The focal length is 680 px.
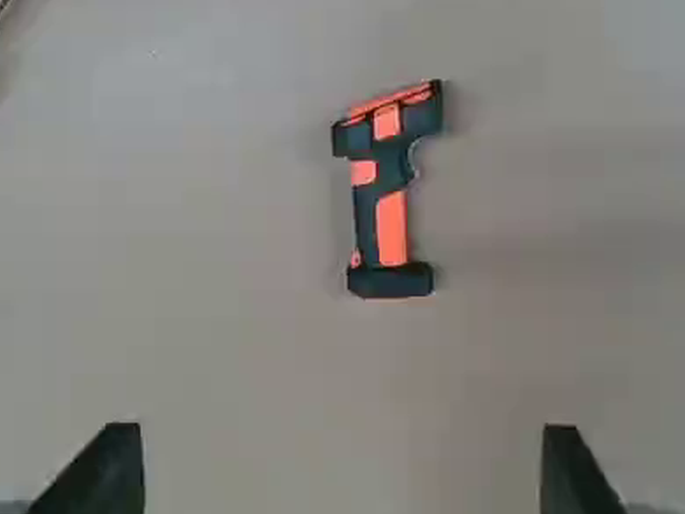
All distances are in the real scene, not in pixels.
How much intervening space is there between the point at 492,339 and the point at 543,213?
0.132m

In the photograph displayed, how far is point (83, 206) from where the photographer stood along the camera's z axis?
2.152 feet

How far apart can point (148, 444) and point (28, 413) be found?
124 millimetres

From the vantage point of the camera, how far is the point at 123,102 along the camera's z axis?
62.9cm

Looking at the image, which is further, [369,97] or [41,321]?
[41,321]

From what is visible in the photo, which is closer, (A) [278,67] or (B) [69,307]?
(A) [278,67]

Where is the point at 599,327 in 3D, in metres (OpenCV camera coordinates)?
(0.249, 0.068, 0.649)

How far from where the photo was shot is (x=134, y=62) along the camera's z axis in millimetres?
619

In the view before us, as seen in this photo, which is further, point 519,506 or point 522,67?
point 519,506

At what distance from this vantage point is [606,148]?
607 mm

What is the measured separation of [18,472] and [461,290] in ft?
1.611

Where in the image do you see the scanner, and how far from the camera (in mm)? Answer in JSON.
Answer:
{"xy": [383, 188], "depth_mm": 593}

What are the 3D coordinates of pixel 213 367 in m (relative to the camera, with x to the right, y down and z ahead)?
(-0.126, 0.108, 0.688)

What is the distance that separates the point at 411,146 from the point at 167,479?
1.388 ft

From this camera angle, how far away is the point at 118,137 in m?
0.637

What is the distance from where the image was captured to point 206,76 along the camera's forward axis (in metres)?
0.617

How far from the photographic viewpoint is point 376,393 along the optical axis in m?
0.683

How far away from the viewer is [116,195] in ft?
2.136
